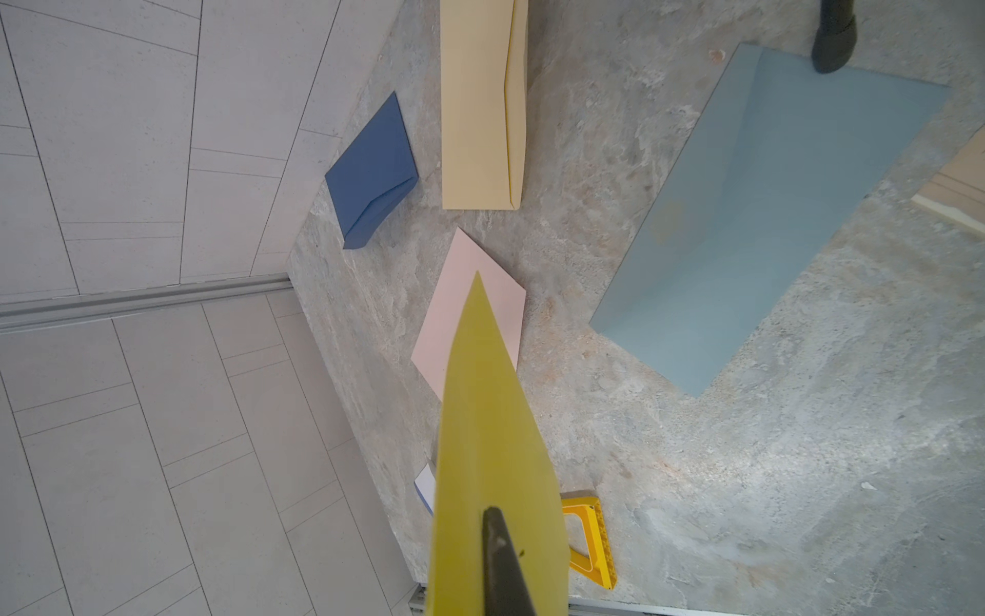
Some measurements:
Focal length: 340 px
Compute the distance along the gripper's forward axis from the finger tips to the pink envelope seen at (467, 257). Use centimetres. around 36.9cm
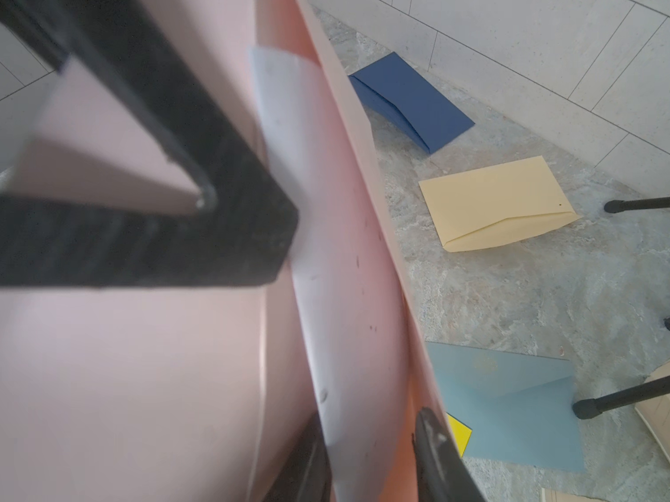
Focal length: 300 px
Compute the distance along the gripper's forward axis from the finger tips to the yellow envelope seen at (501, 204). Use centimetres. around 38.6cm
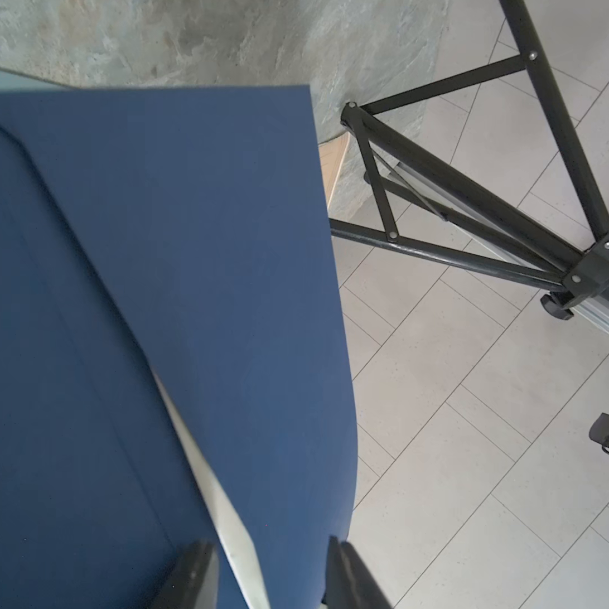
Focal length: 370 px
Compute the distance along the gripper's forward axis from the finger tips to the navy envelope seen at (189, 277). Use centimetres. around 3.2cm
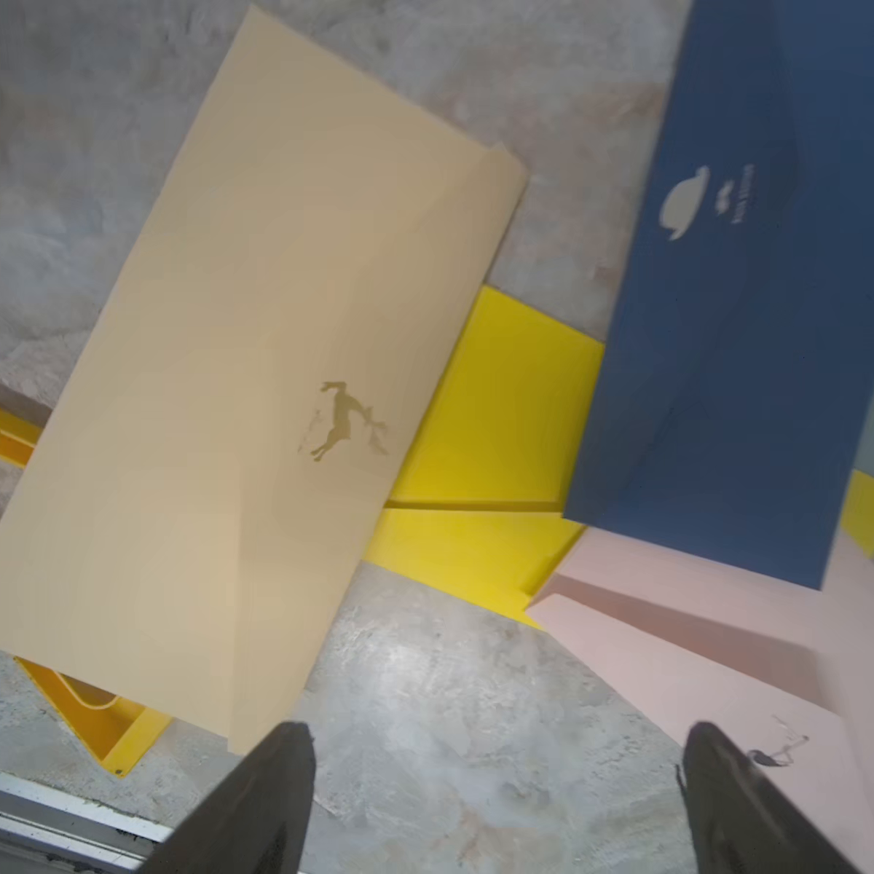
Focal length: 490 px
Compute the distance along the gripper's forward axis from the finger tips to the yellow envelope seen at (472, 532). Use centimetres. around 10.2cm
